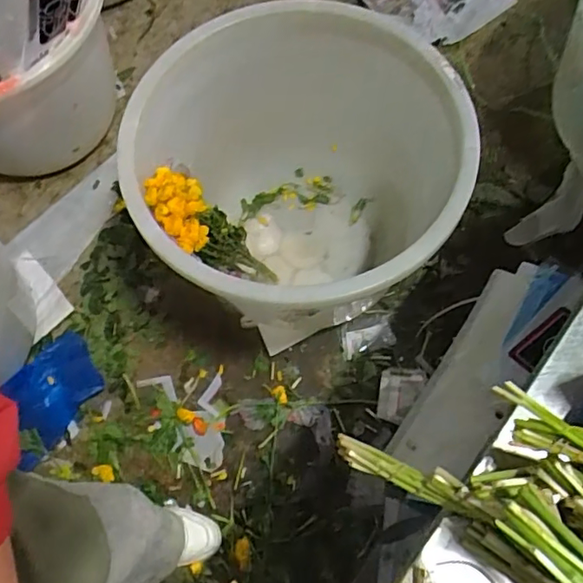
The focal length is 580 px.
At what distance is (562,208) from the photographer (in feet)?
4.32

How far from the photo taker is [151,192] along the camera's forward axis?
946 millimetres

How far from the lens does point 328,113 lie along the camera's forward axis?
4.126 ft

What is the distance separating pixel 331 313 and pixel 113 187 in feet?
2.17

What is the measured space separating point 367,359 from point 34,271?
78.9cm

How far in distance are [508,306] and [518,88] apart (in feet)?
2.82

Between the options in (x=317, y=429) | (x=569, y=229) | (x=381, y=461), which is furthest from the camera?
(x=569, y=229)

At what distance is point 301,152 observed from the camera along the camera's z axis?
4.417ft

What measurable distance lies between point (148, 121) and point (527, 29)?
1.05 meters

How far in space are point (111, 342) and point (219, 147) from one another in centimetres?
49.5

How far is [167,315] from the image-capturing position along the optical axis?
50.80 inches

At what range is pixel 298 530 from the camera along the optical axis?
1106 mm

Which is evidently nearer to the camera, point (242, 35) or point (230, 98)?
point (242, 35)

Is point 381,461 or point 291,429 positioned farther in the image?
point 291,429

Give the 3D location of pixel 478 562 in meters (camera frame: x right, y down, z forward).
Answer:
(0.134, 0.195, 0.416)

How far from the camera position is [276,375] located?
1.24 m

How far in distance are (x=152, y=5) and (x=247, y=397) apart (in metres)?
1.08

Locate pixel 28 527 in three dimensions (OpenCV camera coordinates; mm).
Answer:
(-285, 255, 626)

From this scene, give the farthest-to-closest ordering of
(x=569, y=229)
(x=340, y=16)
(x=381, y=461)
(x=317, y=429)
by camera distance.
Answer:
1. (x=569, y=229)
2. (x=317, y=429)
3. (x=340, y=16)
4. (x=381, y=461)

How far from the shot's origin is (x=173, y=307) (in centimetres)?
129.8

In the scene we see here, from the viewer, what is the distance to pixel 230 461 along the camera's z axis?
3.920 ft

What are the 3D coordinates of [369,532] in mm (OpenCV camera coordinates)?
(150, 464, 1116)
